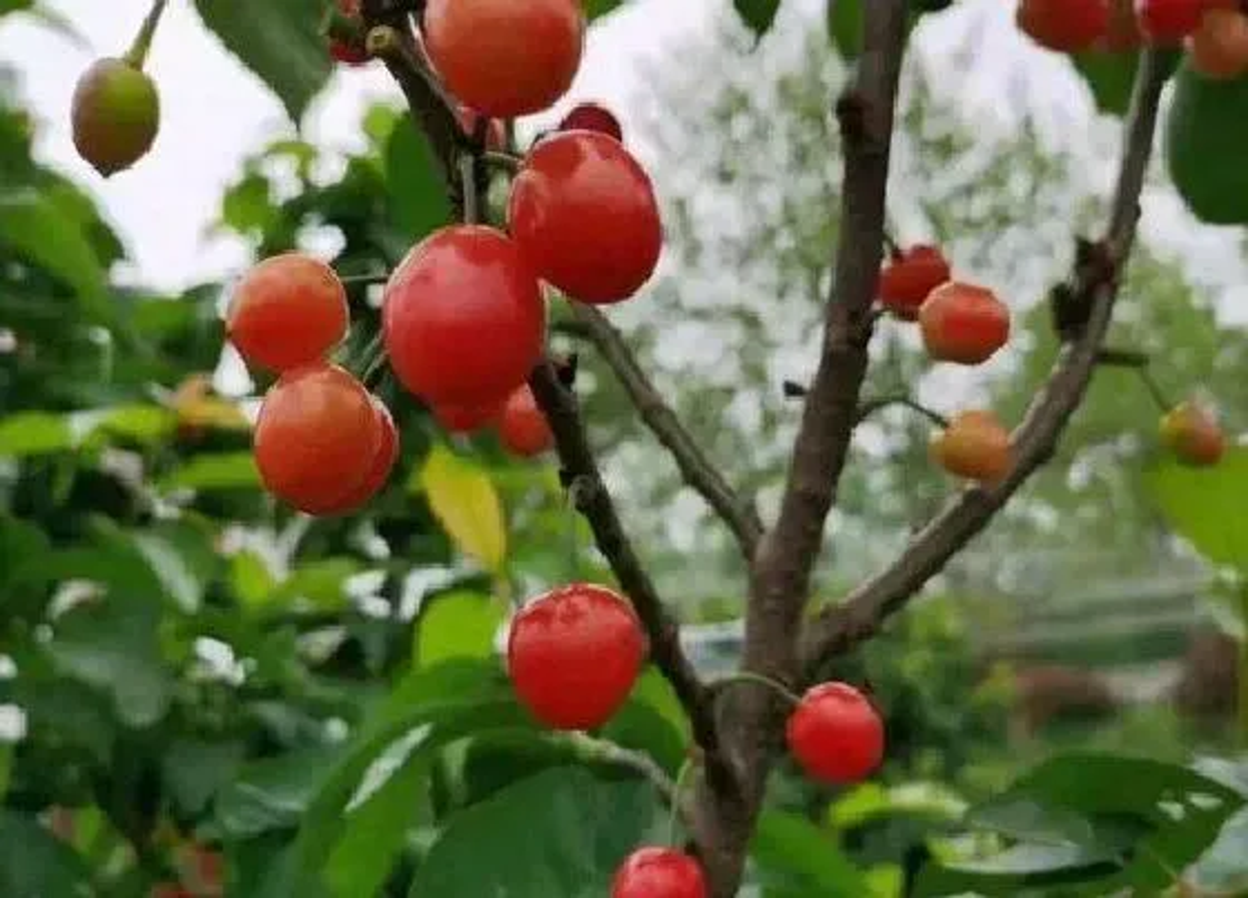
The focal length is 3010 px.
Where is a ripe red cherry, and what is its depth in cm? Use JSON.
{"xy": [464, 317], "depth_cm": 32.7}
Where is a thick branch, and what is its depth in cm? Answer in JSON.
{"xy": [1039, 417], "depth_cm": 49.2}
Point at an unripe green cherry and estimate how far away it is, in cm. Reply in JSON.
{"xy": [114, 114], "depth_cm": 37.1}
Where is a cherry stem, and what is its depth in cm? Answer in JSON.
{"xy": [756, 680], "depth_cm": 44.7}
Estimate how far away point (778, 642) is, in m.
0.457
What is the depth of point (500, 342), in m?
0.329
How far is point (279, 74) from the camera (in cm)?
37.5
